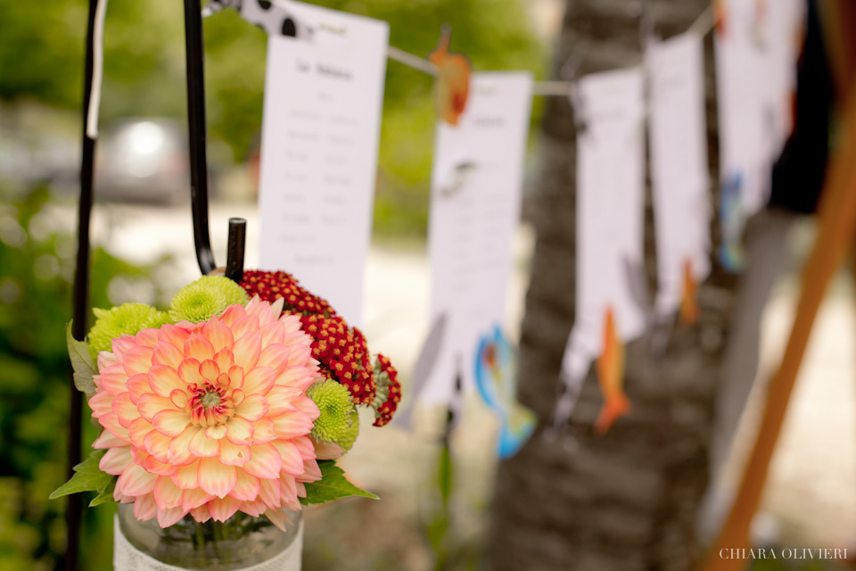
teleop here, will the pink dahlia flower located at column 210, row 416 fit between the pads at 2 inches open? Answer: no
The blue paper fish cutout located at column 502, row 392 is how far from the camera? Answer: 28.6 inches
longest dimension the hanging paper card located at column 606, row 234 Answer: 12.6 inches
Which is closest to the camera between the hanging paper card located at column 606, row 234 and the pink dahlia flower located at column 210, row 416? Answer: the pink dahlia flower
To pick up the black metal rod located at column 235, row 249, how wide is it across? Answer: 0.4 inches
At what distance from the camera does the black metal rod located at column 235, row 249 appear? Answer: 18.5 inches
